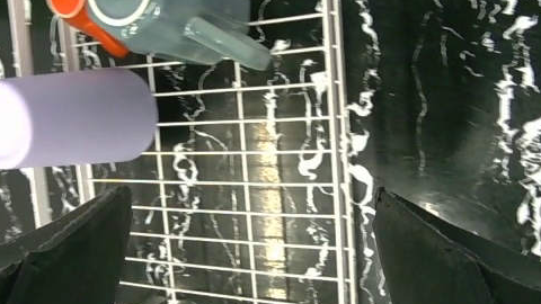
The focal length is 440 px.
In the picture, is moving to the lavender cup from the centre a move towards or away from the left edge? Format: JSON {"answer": "towards"}
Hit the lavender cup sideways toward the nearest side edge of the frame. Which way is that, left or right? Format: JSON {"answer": "left"}
